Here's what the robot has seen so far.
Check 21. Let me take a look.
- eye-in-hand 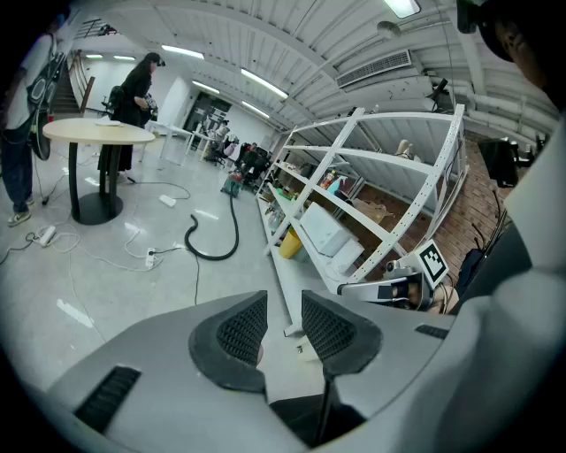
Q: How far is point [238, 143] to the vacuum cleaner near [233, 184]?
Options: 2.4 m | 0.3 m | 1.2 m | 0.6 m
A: 2.4 m
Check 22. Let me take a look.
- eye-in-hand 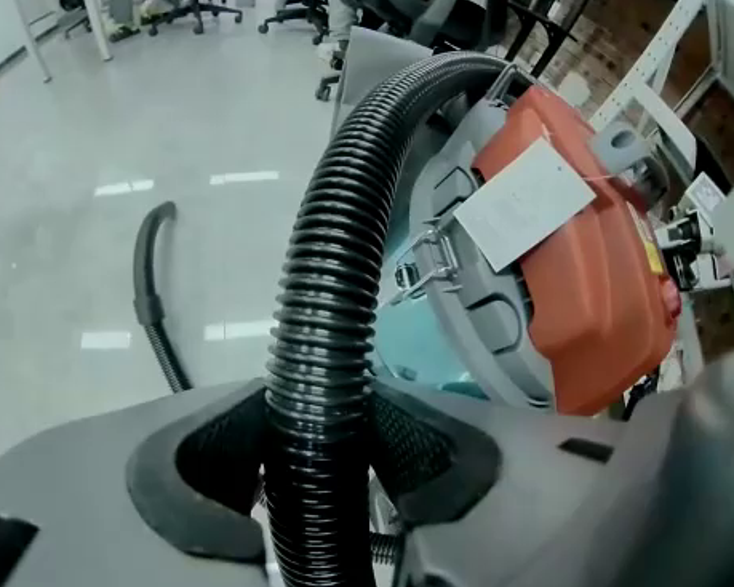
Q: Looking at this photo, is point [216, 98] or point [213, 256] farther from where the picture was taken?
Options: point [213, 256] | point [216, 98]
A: point [216, 98]
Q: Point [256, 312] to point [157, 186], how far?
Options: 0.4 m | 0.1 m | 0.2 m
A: 0.4 m
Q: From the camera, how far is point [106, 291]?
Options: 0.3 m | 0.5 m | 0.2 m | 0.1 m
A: 0.3 m
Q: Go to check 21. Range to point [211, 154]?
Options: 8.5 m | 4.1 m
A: 4.1 m
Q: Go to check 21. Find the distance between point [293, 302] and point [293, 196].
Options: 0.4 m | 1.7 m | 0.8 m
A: 1.7 m
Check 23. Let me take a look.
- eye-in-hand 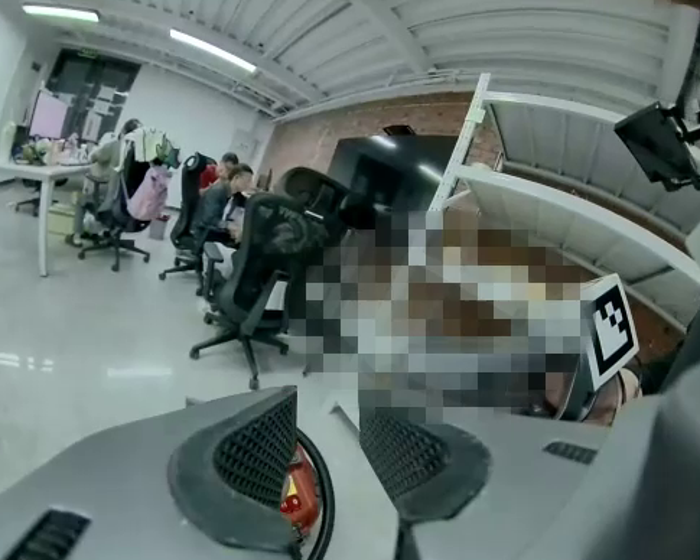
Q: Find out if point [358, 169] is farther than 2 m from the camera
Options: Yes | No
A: No
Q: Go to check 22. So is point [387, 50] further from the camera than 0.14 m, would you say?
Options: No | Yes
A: Yes
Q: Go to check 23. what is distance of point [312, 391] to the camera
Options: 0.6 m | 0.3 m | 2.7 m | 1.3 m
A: 1.3 m
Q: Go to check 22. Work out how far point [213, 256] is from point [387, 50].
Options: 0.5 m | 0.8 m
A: 0.5 m
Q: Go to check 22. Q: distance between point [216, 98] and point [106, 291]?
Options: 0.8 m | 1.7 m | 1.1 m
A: 0.8 m
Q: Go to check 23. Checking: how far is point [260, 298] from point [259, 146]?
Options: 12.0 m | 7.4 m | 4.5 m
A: 4.5 m
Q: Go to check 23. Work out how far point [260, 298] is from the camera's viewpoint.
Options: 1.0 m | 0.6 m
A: 1.0 m
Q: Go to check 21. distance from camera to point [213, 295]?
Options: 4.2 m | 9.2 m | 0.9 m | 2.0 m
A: 0.9 m
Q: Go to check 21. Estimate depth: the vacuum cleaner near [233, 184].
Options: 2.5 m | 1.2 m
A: 2.5 m
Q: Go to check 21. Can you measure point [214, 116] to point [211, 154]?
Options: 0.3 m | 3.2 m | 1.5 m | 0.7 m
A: 3.2 m
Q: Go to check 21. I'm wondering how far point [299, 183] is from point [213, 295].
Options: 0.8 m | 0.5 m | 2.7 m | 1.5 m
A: 2.7 m
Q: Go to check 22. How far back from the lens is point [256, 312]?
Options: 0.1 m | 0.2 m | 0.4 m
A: 0.4 m
